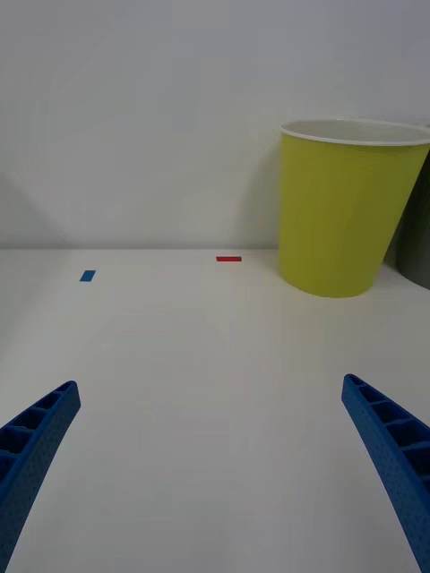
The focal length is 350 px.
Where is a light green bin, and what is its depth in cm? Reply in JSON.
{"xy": [344, 216], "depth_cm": 46.0}
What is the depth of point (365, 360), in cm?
42.7
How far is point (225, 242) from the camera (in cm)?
67.5
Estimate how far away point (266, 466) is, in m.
0.311
